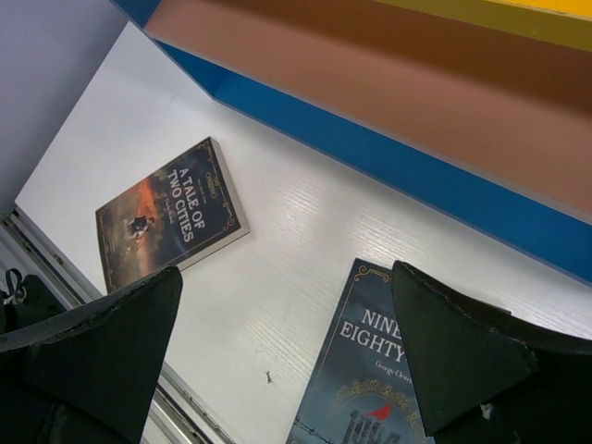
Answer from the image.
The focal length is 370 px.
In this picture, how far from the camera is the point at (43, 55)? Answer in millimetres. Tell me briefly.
599 mm, roughly.
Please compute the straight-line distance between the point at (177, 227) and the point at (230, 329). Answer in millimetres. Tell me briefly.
I get 144 mm.
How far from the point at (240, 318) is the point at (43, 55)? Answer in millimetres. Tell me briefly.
558 mm
